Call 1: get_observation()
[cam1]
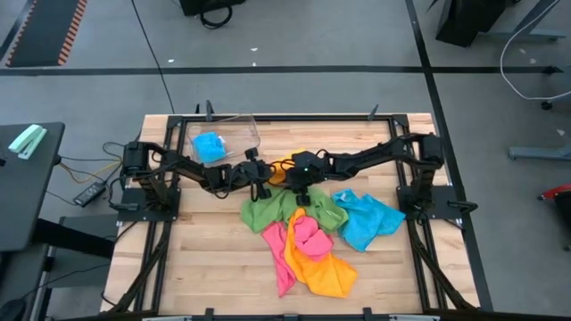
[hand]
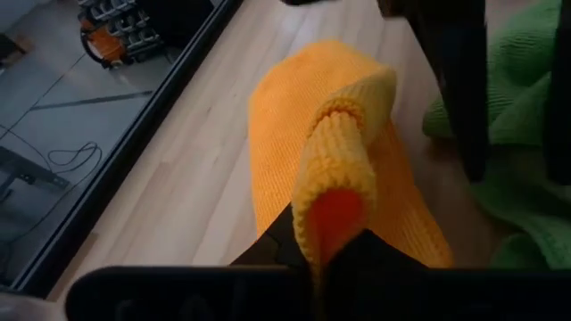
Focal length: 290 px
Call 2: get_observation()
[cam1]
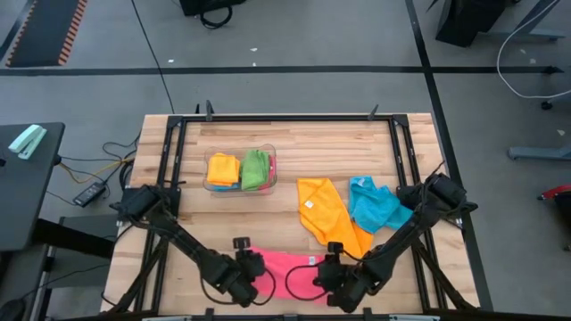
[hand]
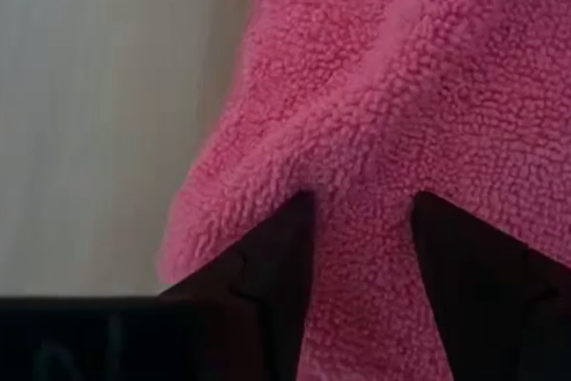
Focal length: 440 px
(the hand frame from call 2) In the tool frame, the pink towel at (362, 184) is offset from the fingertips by 3 millimeters to the left, 9 millimeters up and 0 millimeters forward.
